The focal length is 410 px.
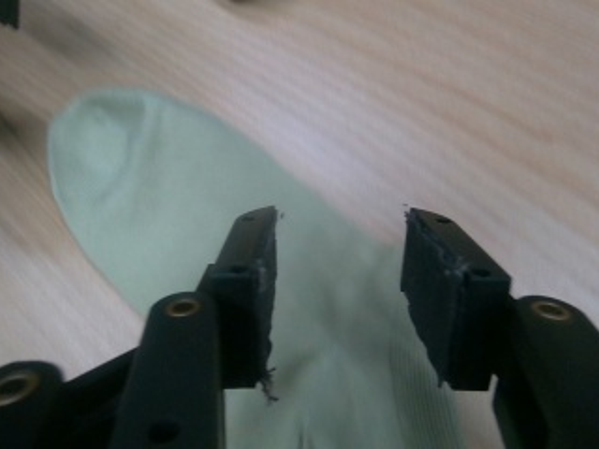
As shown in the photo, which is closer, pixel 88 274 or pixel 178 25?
pixel 88 274

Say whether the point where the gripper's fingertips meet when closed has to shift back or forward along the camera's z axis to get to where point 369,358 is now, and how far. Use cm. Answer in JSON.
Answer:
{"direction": "forward", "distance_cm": 2.1}

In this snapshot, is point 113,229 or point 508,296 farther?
point 113,229

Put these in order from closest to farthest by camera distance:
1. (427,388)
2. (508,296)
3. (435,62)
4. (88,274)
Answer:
(508,296) → (427,388) → (88,274) → (435,62)

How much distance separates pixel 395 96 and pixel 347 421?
12.8 centimetres

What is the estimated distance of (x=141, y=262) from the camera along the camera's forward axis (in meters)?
0.150

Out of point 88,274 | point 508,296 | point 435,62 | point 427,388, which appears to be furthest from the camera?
point 435,62

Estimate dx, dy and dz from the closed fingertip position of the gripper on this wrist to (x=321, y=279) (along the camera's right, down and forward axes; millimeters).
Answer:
(-1, 13, 33)

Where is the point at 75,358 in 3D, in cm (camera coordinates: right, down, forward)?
(-7.8, 4.7, 14.2)

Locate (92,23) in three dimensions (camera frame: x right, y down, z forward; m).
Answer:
(-0.101, -0.099, 0.198)

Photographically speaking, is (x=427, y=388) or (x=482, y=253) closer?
(x=482, y=253)

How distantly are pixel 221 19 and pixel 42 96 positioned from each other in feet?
0.295

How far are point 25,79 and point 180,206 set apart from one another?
107 mm

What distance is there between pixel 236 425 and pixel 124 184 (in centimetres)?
9.8

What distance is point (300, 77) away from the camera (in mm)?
179

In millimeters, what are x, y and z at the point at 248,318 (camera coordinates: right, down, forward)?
(-9, 17, 72)

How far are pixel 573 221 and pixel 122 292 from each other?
0.169m

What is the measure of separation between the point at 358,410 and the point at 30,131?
0.577 feet

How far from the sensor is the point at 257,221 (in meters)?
0.091

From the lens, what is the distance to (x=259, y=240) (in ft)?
0.268

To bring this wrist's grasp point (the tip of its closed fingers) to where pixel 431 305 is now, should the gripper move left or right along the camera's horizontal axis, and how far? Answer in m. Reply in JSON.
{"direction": "right", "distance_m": 0.017}

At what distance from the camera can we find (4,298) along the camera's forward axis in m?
0.151

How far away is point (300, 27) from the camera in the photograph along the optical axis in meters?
0.190

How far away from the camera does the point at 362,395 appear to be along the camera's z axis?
0.129 meters

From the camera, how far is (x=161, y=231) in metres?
0.153

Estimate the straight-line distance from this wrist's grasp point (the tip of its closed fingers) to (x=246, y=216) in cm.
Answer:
2.9

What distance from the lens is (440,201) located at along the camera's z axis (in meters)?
0.156
